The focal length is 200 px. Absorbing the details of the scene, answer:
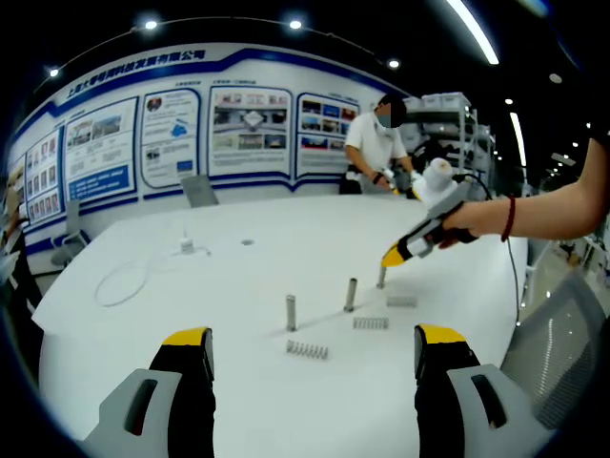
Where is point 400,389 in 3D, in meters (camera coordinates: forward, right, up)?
(0.161, 0.102, -0.176)

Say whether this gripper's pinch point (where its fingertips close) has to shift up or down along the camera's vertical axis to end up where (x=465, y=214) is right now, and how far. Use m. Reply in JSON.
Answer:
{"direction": "up", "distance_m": 0.087}

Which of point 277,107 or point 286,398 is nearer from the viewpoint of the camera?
point 286,398

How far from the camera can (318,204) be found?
1053 millimetres

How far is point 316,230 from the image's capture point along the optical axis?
0.667 metres

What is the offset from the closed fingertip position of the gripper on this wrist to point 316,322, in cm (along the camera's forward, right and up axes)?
(16.4, 0.6, -7.2)

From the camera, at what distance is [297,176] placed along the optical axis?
7.808 ft

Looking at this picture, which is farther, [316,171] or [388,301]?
[316,171]

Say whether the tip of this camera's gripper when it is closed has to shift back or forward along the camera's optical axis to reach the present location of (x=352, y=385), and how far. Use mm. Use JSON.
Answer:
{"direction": "forward", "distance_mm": 61}

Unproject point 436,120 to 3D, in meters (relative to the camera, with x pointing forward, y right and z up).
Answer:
(2.031, 1.697, 1.535)

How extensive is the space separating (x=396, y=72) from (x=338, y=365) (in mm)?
4124

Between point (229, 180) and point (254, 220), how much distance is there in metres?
1.524

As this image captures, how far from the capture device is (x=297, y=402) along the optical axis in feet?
0.514

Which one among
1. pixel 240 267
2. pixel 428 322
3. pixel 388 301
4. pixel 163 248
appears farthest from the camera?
pixel 163 248

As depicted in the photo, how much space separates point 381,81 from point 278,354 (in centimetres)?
364.7

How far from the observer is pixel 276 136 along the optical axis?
6.847 feet

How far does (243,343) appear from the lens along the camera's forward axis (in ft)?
0.760

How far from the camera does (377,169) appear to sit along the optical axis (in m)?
1.512

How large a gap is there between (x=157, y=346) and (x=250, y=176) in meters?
2.131

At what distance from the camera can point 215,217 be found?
0.794 m

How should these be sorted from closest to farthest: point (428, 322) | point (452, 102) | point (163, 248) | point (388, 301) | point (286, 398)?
point (286, 398), point (428, 322), point (388, 301), point (163, 248), point (452, 102)

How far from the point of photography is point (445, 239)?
0.258 m

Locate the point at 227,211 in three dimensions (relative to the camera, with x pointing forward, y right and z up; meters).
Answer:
(0.889, -0.392, 0.107)

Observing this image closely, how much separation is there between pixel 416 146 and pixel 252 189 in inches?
85.10

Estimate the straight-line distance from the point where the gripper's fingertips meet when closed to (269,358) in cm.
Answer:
14.7

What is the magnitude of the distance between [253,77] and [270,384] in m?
2.510

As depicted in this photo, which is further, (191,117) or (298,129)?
(298,129)
